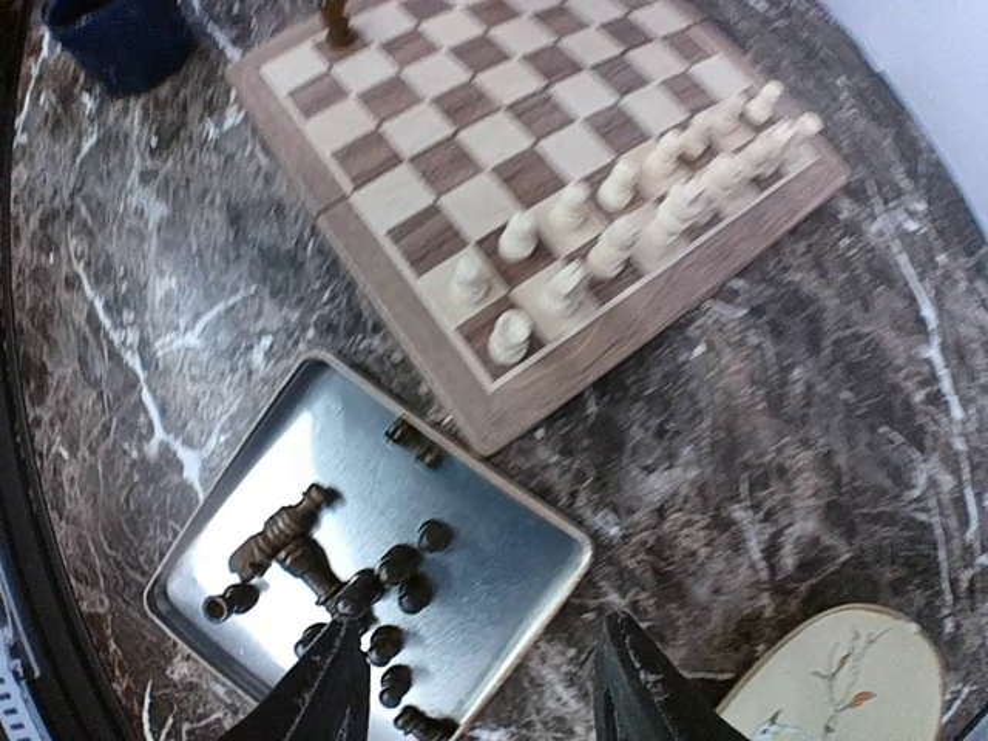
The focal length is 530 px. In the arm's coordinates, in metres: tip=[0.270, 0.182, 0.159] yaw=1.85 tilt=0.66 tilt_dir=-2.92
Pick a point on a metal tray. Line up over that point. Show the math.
Metal tray: pixel (516, 559)
Going straight down, the gripper lands at: (469, 550)
Gap right in the image ≈ 0.022 m
Gap up in the image ≈ -0.005 m
Image right, in the arm's axes = (cos(yaw), sin(yaw)) = (cos(1.85), sin(1.85)) = (-0.276, 0.961)
Image up, in the arm's axes = (-sin(yaw), cos(yaw)) = (-0.961, -0.276)
Move = gap right * image right + gap up * image up = 0.022 * (-0.276, 0.961) + (-0.005) * (-0.961, -0.276) = (-0.001, 0.023) m
New position = tip + move = (0.270, 0.182) + (-0.001, 0.023) = (0.269, 0.205) m
Distance to move = sqrt((-0.001)^2 + 0.023^2) = 0.023 m
Lined up before the move (within 0.02 m)? 0.023 >= 0.02, so no
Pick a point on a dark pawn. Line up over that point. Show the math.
Dark pawn: pixel (238, 598)
Going straight down, the gripper lands at: (469, 550)
Gap right in the image ≈ -0.112 m
Gap up in the image ≈ -0.027 m
Image right, in the arm's axes = (cos(yaw), sin(yaw)) = (cos(1.85), sin(1.85)) = (-0.276, 0.961)
Image up, in the arm's axes = (-sin(yaw), cos(yaw)) = (-0.961, -0.276)
Move = gap right * image right + gap up * image up = -0.112 * (-0.276, 0.961) + (-0.027) * (-0.961, -0.276) = (0.057, -0.100) m
New position = tip + move = (0.270, 0.182) + (0.057, -0.100) = (0.327, 0.082) m
Distance to move = sqrt(0.057^2 + (-0.100)^2) = 0.115 m
Lined up before the move (within 0.02 m)? 0.115 >= 0.02, so no
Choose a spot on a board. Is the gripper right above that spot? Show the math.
Board: pixel (454, 122)
Going straight down, the gripper lands at: (469, 550)
Gap right in the image ≈ -0.008 m
Gap up in the image ≈ 0.215 m
Image right, in the arm's axes = (cos(yaw), sin(yaw)) = (cos(1.85), sin(1.85)) = (-0.276, 0.961)
Image up, in the arm's axes = (-sin(yaw), cos(yaw)) = (-0.961, -0.276)
Move = gap right * image right + gap up * image up = -0.008 * (-0.276, 0.961) + 0.215 * (-0.961, -0.276) = (-0.204, -0.067) m
New position = tip + move = (0.270, 0.182) + (-0.204, -0.067) = (0.066, 0.115) m
Distance to move = sqrt((-0.204)^2 + (-0.067)^2) = 0.215 m
Lined up (within 0.02 m)? 0.215 >= 0.02, so no
